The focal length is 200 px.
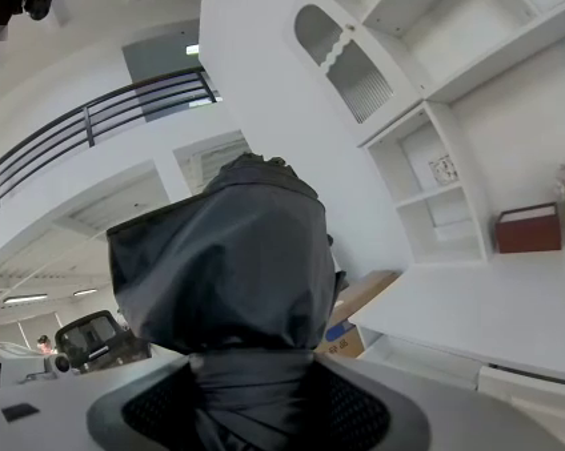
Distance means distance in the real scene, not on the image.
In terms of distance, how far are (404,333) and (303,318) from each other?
45.8 centimetres

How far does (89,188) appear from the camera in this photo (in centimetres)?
145.1

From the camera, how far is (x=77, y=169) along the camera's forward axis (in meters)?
1.41

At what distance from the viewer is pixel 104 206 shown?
2.17 metres

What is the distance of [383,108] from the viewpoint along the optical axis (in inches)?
23.54

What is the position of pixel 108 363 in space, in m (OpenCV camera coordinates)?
(-0.751, 0.584, 0.553)

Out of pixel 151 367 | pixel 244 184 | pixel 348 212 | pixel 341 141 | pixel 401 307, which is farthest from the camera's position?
pixel 348 212

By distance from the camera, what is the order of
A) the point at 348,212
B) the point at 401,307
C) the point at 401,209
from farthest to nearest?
the point at 348,212 > the point at 401,209 > the point at 401,307

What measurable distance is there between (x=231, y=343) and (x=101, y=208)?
320.3cm

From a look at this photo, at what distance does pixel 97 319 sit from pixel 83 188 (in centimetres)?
157.6

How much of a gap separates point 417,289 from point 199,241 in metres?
0.69

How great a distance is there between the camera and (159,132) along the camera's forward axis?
181.3 centimetres

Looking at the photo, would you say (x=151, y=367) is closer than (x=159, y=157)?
Yes

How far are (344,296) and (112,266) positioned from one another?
1033 mm

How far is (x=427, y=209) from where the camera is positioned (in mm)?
804

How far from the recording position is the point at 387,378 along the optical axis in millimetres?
62

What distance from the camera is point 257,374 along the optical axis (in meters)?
0.07

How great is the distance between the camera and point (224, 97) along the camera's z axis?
213.0cm

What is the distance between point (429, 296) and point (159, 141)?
2364 millimetres

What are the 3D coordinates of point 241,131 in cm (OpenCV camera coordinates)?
(-42.7, -105.8, 214.7)

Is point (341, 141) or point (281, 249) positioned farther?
point (341, 141)

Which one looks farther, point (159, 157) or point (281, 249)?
point (159, 157)

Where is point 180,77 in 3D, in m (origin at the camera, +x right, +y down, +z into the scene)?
(-1.279, -2.035, 2.240)
